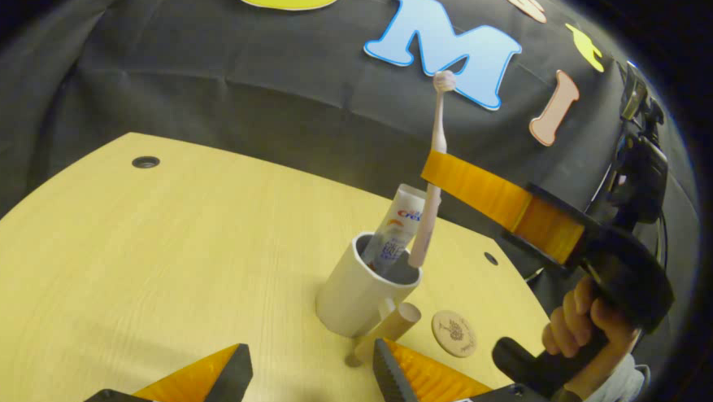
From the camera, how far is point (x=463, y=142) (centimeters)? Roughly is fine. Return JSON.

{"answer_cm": 68}

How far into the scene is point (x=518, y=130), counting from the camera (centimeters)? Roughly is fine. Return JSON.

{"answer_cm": 68}

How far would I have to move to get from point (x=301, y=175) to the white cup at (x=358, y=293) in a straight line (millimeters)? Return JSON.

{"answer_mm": 447}

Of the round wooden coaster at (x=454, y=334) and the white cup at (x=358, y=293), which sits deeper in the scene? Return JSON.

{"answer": "round wooden coaster"}

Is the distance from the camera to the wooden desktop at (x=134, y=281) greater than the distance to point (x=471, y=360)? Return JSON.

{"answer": false}

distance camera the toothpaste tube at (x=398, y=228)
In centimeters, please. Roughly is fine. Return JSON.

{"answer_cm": 24}

